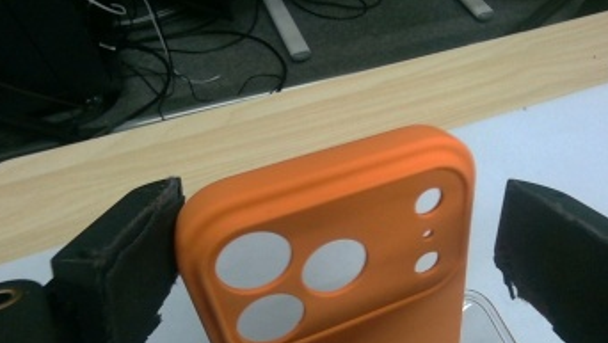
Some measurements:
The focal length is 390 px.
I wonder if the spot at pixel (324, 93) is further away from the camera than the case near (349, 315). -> Yes.
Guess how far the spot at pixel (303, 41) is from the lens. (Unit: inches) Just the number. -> 52.7
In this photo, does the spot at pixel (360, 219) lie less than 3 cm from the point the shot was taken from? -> No.
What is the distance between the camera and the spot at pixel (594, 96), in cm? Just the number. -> 29.5
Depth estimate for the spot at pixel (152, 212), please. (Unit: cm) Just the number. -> 7.4
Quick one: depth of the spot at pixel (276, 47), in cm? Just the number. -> 137.3
